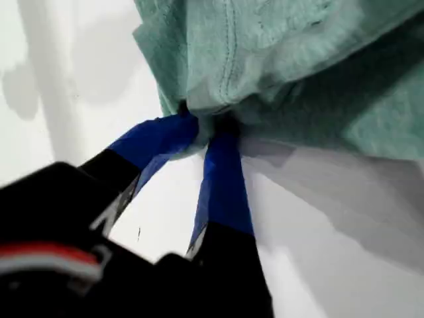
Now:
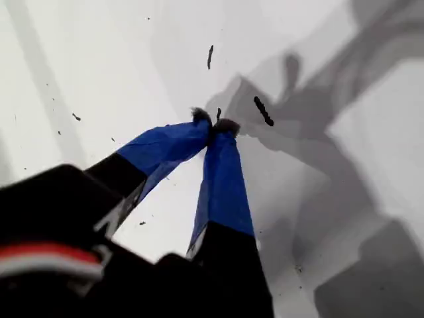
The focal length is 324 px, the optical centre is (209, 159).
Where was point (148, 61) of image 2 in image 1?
out of view
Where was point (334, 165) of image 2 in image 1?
out of view
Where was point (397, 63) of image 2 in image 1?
out of view
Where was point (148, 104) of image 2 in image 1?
out of view
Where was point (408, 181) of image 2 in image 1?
out of view
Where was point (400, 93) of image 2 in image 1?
out of view
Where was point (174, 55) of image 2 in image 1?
out of view
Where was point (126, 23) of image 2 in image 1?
out of view
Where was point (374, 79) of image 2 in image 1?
out of view
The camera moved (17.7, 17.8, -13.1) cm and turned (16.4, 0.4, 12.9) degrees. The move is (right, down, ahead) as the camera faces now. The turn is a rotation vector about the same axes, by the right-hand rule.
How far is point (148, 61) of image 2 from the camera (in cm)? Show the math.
Same point in image 1: out of view, so can't triangulate
Depth by eye ≈ 21.6 cm
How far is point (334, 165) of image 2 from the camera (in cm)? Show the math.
Same point in image 1: out of view, so can't triangulate
Depth by eye ≈ 15.7 cm
